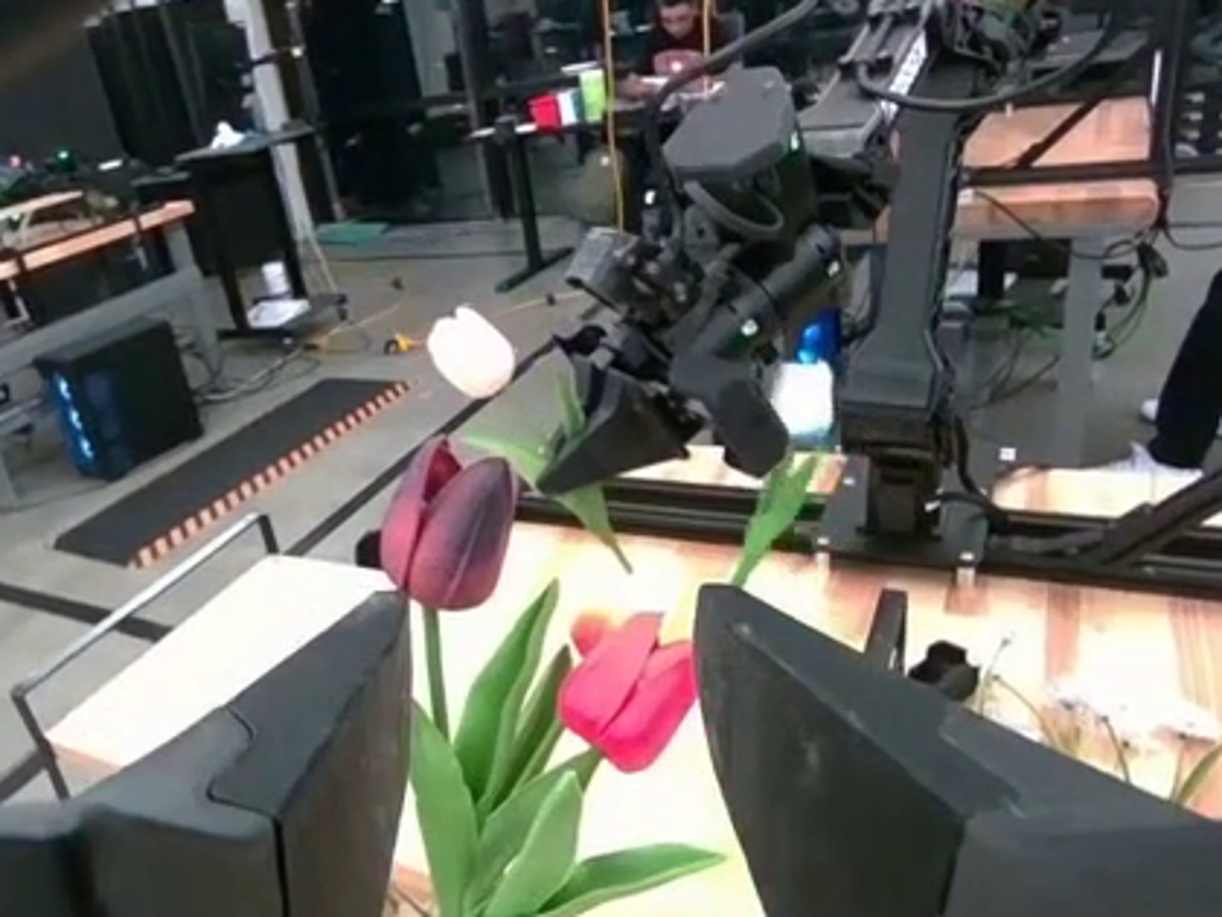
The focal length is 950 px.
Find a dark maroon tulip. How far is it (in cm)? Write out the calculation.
Position in the image: (452, 502)
Opposite edges: (424, 603), (469, 467)
Apparent size = √((469 − 424)² + (603 − 467)²) = 143 px
True size ≈ 3.8 cm
Distance = focal length × true size / apparent size = 950 × 3.8 / 143 = 25.2 cm
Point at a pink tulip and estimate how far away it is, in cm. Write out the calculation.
Position in the image: (627, 694)
Opposite edges: (628, 621), (628, 772)
Apparent size = 772 − 621 = 151 px
True size ≈ 4.2 cm
Distance = focal length × true size / apparent size = 950 × 4.2 / 151 = 26.4 cm
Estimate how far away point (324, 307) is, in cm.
469.4
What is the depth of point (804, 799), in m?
0.078
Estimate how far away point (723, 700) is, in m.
0.095
